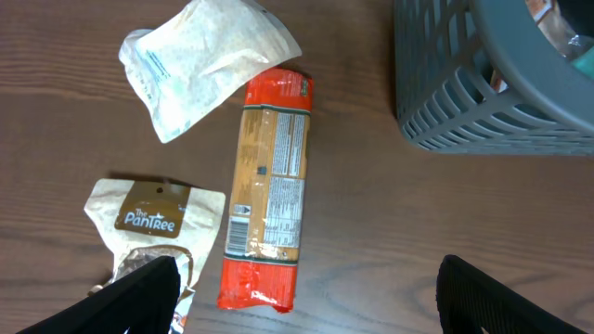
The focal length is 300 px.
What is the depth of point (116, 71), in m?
0.407
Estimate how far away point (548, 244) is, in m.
0.370
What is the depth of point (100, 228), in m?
0.336
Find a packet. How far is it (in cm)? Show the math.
Location: (258, 278)
Endpoints: (255, 304), (283, 69)
Size in pixels = sqrt((283 - 255)^2 + (304 - 69)^2) = 237 px
Actual size ≈ 27.7 cm
Distance from the camera = focal length * actual size / size in pixels = 300 * 27.7 / 237 = 35.1 cm
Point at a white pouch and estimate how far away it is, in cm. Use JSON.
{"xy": [190, 60], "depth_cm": 36.6}
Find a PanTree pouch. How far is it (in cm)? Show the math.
Location: (155, 218)
Endpoints: (95, 226), (203, 264)
Size in pixels = sqrt((203 - 95)^2 + (264 - 226)^2) = 114 px
Actual size ≈ 12.8 cm
Distance from the camera = focal length * actual size / size in pixels = 300 * 12.8 / 114 = 33.7 cm
